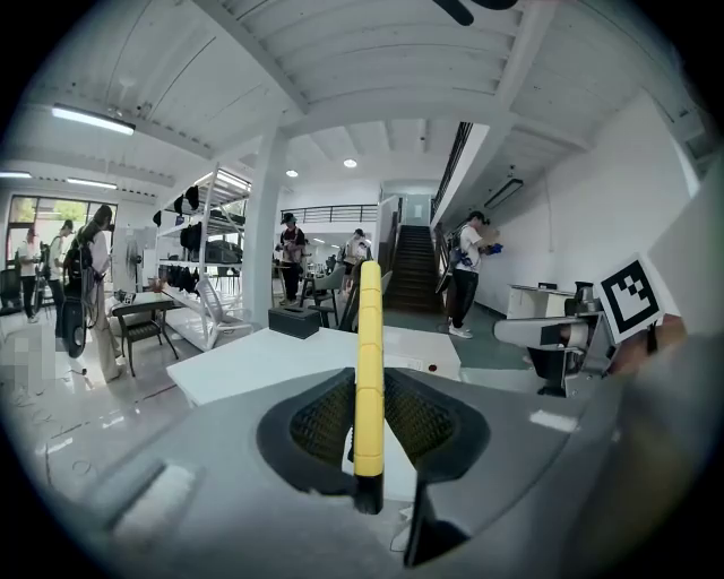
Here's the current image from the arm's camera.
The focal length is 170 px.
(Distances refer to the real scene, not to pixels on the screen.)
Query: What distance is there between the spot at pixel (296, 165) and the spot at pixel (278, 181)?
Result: 5.7 metres
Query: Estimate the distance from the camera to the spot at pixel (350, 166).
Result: 5.9 metres
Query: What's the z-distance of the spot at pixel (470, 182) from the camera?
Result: 2.2 metres
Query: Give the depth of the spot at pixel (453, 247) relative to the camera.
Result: 2.0 metres
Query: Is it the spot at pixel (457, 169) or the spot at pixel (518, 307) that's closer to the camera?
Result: The spot at pixel (518, 307)
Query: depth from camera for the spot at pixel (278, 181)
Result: 1.6 metres
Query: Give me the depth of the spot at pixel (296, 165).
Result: 5.7 metres
